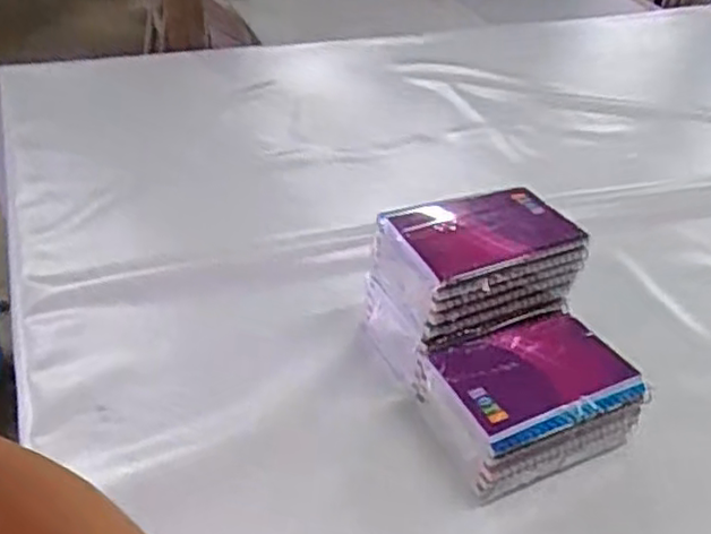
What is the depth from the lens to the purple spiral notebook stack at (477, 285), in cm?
59.0
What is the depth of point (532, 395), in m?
0.51
